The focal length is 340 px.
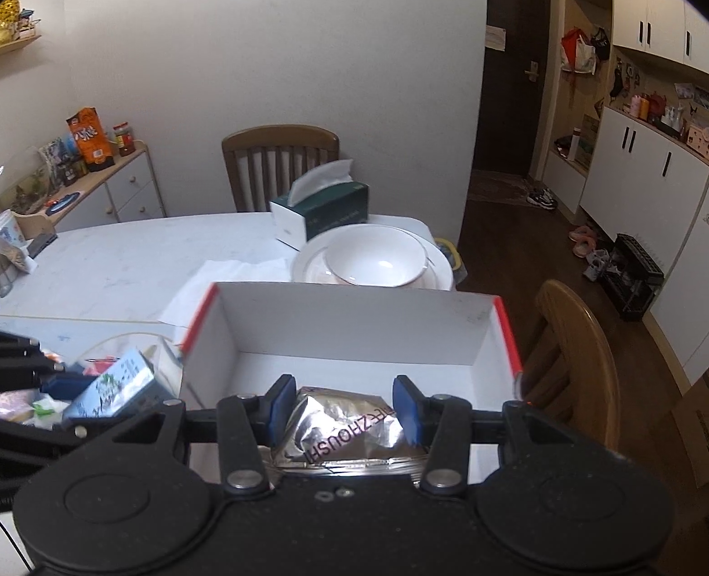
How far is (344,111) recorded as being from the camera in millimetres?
1074

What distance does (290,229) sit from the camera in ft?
1.699

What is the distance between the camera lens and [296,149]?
1142mm

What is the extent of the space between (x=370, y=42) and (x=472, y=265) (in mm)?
1238

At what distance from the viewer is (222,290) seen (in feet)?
1.042

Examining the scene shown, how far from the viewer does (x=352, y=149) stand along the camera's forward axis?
1.168 meters

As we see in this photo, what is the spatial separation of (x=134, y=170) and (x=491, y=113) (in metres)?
2.583

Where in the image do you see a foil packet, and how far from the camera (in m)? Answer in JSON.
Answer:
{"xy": [349, 433], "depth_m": 0.117}

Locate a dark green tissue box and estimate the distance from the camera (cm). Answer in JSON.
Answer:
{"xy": [322, 213], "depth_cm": 50.5}

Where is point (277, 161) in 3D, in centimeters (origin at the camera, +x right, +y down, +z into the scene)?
(-28.5, -47.6, 118.3)

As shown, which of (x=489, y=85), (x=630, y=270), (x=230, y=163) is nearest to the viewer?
(x=230, y=163)

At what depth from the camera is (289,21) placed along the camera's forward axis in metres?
0.849

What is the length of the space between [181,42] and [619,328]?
2373 mm

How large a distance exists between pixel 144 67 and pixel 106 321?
3.560ft

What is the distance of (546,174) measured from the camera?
2478 millimetres

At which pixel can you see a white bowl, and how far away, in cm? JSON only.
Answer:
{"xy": [376, 256], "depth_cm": 41.2}

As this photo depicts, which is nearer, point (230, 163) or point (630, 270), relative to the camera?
point (230, 163)

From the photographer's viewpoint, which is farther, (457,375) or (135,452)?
(457,375)

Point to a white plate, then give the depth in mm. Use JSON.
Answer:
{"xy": [439, 270], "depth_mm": 423}

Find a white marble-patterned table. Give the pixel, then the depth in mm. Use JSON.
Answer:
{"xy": [127, 261], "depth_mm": 534}

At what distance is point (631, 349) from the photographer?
4.229 feet

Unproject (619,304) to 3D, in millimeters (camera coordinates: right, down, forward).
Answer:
(1495, 71, 1467)
